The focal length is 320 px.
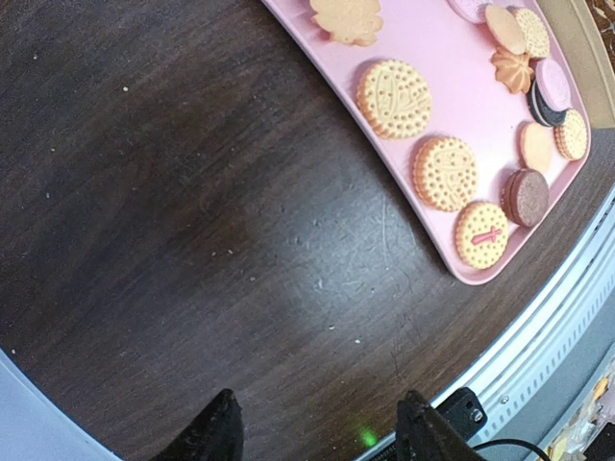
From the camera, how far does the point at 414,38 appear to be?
17.5 centimetres

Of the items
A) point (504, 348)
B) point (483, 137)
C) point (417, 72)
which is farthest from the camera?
point (504, 348)

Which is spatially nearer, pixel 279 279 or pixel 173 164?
pixel 173 164

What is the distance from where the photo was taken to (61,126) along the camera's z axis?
0.135m

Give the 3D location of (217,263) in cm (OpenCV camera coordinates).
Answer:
(-5.5, 1.3, 17.4)

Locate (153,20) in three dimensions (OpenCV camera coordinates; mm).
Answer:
(-92, -124, 138)

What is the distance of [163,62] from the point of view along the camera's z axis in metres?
0.145

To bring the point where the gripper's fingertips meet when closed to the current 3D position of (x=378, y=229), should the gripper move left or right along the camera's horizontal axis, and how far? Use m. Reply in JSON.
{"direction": "right", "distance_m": 0.037}

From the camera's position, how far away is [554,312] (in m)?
0.267

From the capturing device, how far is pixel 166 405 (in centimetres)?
18.0

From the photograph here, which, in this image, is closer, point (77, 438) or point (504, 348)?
point (77, 438)

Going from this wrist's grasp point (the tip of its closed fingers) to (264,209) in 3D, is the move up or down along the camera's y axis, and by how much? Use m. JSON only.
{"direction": "up", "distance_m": 0.070}

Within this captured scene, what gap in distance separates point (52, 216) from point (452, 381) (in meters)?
0.314

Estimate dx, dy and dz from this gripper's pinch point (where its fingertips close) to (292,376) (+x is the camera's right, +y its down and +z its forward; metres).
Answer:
(-0.016, 0.036, 0.106)

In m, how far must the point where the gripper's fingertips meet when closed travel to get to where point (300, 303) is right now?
0.100

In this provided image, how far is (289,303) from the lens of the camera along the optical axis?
18.9 cm

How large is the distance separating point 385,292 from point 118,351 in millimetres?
175

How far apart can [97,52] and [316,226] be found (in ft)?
0.545

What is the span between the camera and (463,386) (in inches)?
9.70

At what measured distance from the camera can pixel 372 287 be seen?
202 millimetres

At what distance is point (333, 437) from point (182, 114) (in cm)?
24.5

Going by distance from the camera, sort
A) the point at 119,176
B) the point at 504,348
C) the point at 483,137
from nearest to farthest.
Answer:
the point at 119,176
the point at 483,137
the point at 504,348

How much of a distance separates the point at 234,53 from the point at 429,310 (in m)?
0.208

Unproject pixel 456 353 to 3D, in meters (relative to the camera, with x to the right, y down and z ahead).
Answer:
(0.115, 0.092, 0.235)

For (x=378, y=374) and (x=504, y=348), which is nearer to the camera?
(x=378, y=374)

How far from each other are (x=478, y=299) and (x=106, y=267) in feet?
0.848

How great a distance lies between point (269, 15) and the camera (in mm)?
154
